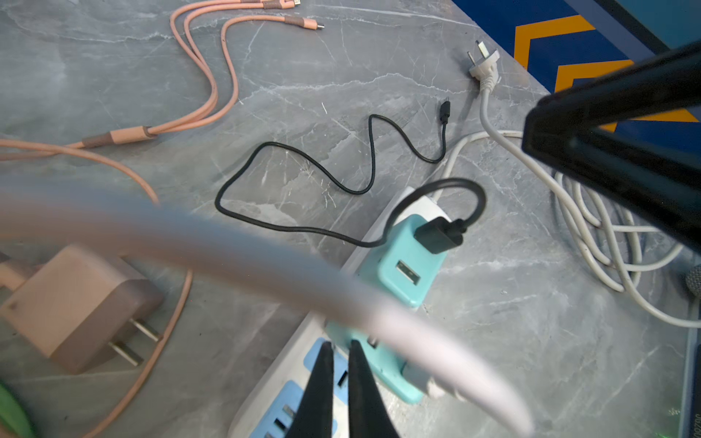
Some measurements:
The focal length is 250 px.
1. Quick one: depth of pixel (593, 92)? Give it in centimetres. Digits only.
7.6
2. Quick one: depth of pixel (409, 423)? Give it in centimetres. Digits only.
16.1
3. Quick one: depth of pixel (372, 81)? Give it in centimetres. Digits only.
25.2
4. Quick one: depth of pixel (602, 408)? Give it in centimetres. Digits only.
20.1
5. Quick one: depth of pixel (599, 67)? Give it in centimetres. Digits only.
33.7
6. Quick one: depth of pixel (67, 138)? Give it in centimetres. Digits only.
16.3
